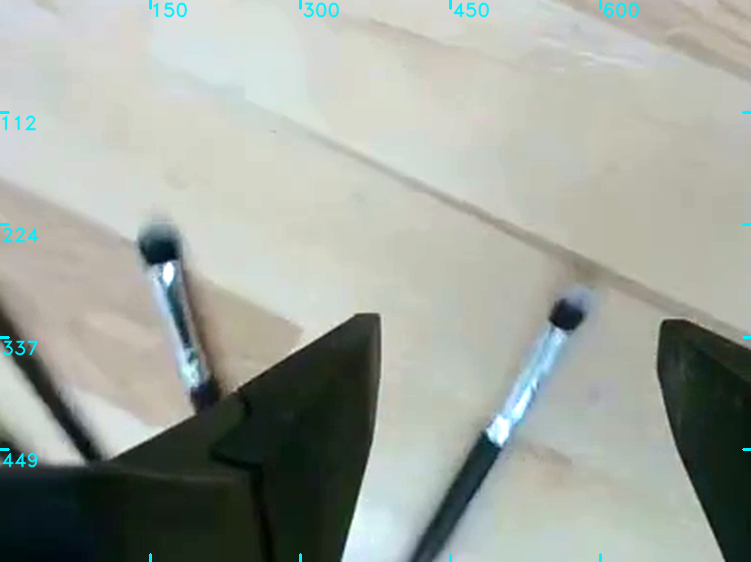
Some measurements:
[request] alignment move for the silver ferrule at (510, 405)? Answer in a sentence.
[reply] The move is 0 millimetres left and 29 millimetres down.
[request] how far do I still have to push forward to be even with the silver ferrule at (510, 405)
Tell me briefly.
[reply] 22 millimetres or so.
